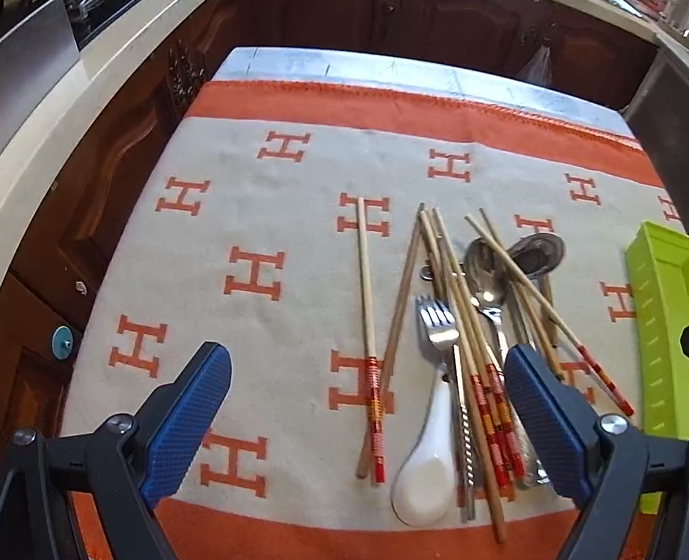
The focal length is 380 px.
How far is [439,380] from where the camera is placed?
26.3 centimetres

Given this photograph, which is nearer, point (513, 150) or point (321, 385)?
point (321, 385)

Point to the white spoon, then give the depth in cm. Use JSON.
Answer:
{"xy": [428, 465], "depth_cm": 21.9}

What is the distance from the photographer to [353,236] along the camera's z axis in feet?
1.060

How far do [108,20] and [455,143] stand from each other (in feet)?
1.626

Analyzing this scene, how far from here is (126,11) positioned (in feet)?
1.194

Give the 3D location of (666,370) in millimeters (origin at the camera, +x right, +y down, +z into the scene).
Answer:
(274, 89, 231)

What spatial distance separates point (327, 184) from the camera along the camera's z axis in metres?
0.350

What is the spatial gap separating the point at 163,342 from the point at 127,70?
0.309 metres

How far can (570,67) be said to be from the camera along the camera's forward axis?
777mm

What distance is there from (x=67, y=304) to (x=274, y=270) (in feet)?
0.817

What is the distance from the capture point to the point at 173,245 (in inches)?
12.09

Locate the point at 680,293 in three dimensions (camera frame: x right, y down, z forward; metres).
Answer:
(0.386, 0.029, 0.309)

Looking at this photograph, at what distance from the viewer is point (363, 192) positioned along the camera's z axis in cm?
34.7

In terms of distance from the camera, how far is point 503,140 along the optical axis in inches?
15.93

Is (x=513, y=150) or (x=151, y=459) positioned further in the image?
(x=513, y=150)

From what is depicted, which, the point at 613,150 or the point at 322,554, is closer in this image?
the point at 322,554

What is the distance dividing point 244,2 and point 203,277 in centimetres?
72.7
